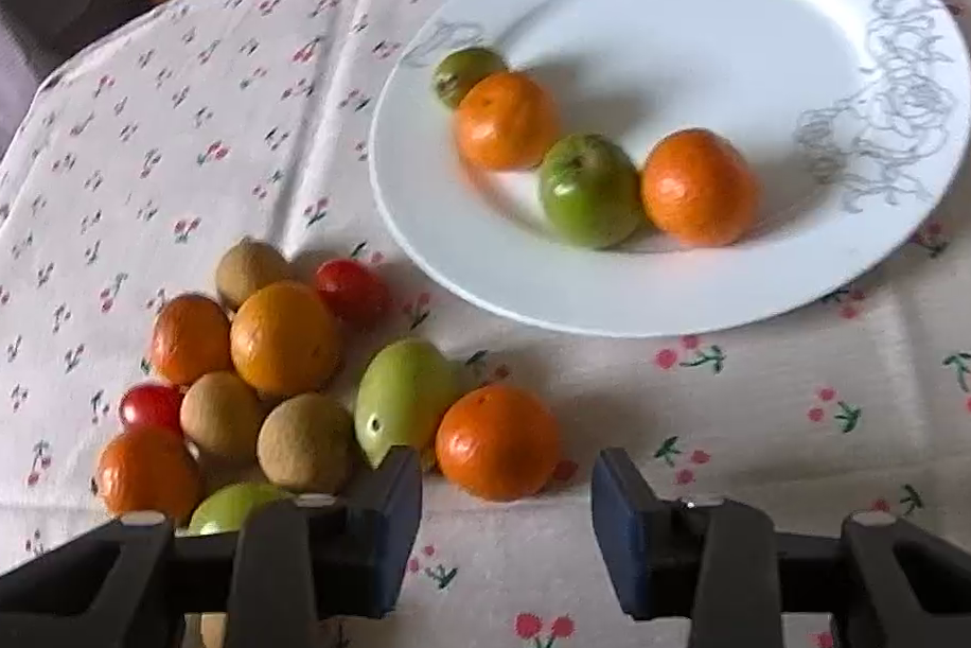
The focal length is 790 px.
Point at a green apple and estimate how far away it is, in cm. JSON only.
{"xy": [465, 67], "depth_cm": 25.9}
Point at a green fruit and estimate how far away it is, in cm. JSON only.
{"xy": [589, 182], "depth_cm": 20.6}
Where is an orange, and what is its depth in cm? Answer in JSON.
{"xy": [500, 445], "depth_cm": 18.1}
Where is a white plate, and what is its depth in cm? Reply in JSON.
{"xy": [777, 34], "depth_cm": 25.7}
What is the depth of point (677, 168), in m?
0.198
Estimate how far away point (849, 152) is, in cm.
21.7
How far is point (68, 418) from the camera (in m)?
0.263
